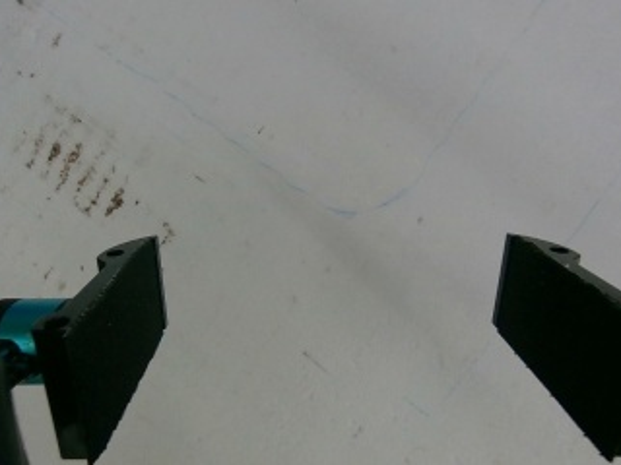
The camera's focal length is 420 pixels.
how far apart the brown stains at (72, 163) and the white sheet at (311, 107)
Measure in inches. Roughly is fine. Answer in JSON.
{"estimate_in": 5}
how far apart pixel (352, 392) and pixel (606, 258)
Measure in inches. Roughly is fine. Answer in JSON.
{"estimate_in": 5}
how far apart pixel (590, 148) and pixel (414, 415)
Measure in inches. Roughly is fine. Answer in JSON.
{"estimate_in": 6}
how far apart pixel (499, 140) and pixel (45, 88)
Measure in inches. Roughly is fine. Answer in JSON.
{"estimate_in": 9}
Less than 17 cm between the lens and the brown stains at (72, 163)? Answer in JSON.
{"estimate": false}
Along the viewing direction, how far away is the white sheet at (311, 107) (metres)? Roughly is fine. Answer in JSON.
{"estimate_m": 0.21}
